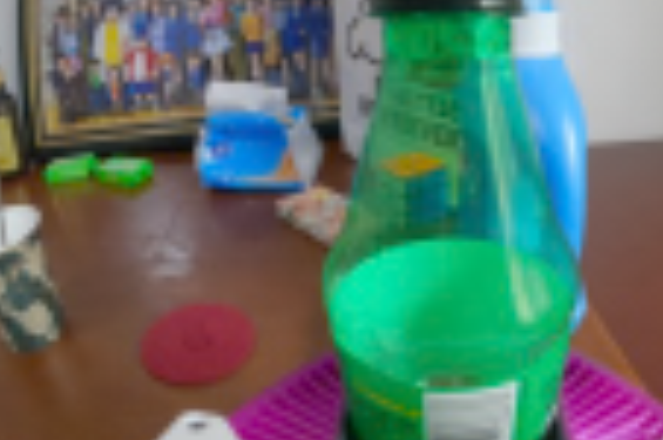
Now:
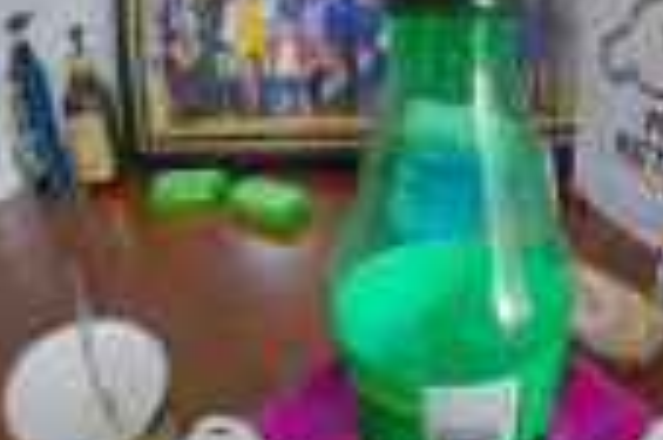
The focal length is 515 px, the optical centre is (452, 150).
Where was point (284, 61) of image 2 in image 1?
[138, 69]
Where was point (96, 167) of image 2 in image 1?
[6, 159]
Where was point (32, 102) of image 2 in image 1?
out of view
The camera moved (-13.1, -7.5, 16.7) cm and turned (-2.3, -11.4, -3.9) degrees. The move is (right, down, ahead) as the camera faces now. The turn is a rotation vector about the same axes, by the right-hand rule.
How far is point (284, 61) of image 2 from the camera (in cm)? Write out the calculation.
Same point in image 1: (138, 69)
Lens distortion: too large to triangulate
Depth by eye ≈ 57.5 cm
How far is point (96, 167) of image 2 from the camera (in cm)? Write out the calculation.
Same point in image 1: (6, 159)
Lens distortion: too large to triangulate
Depth by eye ≈ 52.7 cm
